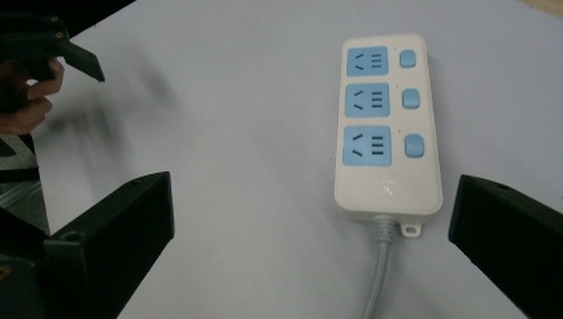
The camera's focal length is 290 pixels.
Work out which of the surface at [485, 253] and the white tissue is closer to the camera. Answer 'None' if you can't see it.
None
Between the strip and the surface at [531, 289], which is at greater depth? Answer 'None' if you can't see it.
strip
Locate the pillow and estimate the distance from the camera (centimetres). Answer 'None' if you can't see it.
None
